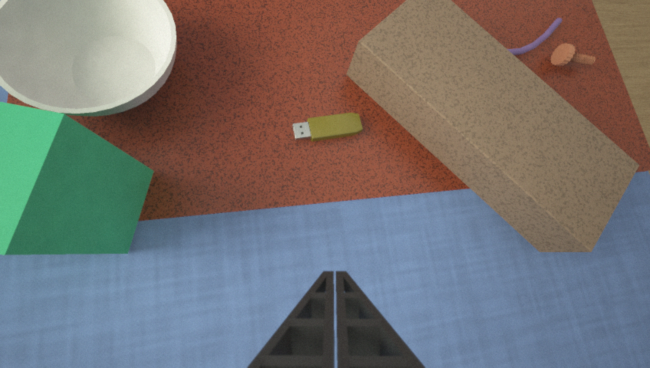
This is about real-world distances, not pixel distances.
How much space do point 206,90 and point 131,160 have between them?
0.257ft

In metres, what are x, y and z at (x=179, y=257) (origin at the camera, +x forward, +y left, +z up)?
(0.185, 0.096, -0.049)

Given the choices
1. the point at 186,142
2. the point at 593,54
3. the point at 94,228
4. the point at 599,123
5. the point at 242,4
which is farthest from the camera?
the point at 593,54

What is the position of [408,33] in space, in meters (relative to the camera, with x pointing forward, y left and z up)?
(0.205, -0.061, 0.110)

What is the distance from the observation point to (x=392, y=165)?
0.223m

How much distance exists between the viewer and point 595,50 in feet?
0.940

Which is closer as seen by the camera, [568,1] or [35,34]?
[35,34]

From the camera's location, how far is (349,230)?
207mm

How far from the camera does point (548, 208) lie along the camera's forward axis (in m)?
0.188

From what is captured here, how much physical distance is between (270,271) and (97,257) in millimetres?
109

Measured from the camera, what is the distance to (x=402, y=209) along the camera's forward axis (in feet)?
0.710

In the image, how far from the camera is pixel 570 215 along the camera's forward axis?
189mm

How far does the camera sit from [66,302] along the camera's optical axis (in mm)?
170

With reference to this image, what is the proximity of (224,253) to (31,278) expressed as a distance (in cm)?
11.2

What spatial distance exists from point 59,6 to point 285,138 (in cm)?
17.3

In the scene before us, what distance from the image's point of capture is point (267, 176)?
0.205m
